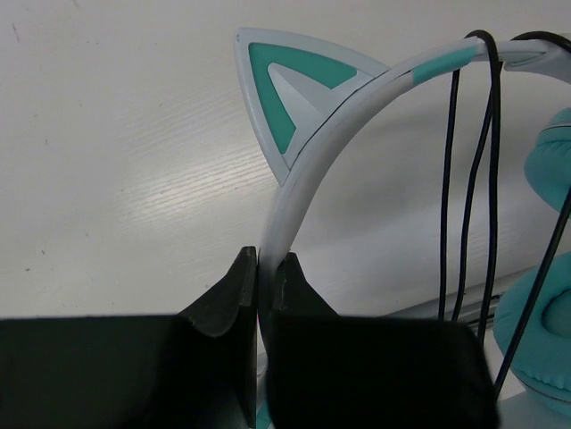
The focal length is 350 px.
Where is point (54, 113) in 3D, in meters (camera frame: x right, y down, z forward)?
(-0.220, -0.099, 0.331)

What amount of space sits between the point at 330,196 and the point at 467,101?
149 mm

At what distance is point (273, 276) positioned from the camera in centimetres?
11.4

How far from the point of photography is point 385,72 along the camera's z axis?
117mm

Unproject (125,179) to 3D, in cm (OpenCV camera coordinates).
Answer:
(-15.5, -3.7, 33.7)

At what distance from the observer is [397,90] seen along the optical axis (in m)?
0.116

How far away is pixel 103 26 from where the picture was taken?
319 mm

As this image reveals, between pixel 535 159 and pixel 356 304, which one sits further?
pixel 356 304

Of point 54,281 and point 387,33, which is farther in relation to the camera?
point 54,281

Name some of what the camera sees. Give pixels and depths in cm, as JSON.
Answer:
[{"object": "pale blue-white headband", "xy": [357, 107], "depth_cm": 11.6}]

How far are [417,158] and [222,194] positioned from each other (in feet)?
0.604

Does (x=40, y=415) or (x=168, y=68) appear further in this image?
(x=168, y=68)

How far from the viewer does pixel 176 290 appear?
0.350m

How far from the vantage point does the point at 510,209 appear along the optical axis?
32.3 centimetres

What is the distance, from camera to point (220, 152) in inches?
12.95

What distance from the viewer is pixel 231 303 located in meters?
0.088

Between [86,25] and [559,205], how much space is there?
15.19 inches

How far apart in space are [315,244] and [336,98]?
228 millimetres
